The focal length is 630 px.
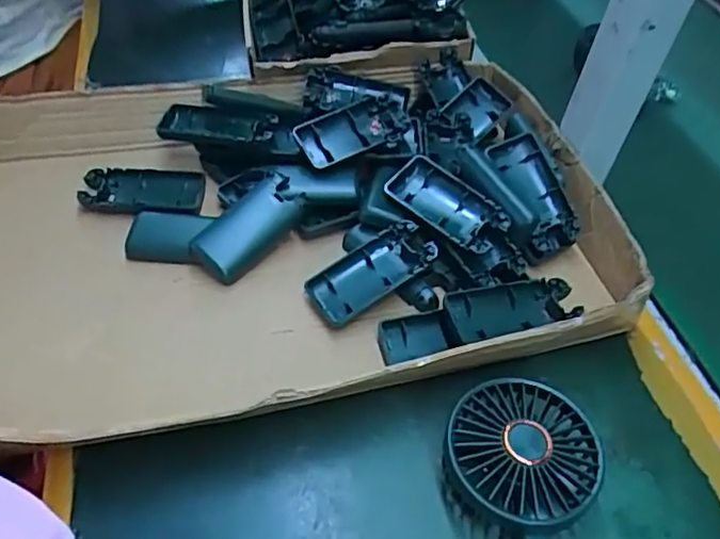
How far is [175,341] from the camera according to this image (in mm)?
440

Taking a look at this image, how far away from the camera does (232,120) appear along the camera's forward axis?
53.1cm

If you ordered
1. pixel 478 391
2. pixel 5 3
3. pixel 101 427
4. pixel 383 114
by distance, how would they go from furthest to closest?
pixel 5 3, pixel 383 114, pixel 478 391, pixel 101 427

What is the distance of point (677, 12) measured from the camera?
0.42m

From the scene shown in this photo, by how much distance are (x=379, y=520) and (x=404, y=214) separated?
0.22m

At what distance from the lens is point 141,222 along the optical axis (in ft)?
1.58

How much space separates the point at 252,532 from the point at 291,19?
451 millimetres

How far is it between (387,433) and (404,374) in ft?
0.14

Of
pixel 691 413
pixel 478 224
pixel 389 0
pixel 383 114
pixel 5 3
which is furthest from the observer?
pixel 5 3

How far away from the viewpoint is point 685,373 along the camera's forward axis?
0.44m

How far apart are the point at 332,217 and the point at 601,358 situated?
0.23m

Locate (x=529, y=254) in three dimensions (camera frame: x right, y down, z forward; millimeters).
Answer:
(132, -12, 482)

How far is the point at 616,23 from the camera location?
43.8cm

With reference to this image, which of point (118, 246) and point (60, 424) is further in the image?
point (118, 246)

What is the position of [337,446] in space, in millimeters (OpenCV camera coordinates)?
(-14, 110, 388)

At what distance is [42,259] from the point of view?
47.8 centimetres

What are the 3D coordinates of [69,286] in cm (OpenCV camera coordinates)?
(-21.4, 1.2, 46.9)

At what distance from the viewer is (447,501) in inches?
14.43

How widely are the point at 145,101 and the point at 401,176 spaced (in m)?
0.23

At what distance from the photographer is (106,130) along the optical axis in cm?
54.5

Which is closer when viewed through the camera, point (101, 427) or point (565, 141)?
point (101, 427)

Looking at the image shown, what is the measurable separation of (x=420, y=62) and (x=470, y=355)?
0.32 meters

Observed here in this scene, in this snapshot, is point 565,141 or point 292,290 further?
point 565,141
